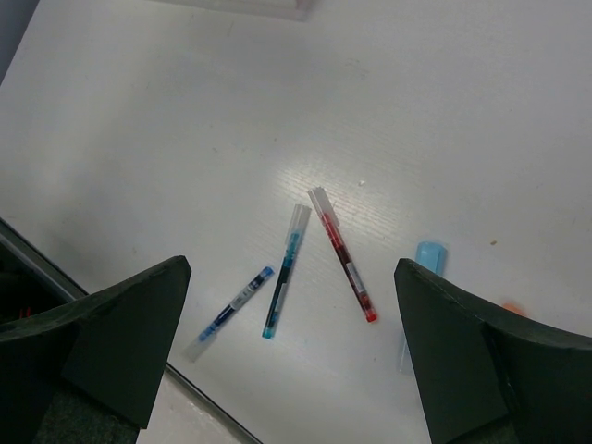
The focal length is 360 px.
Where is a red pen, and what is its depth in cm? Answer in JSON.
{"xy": [321, 203], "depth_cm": 36.5}
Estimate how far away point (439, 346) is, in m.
0.100
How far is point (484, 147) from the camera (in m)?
0.324
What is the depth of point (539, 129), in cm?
31.1
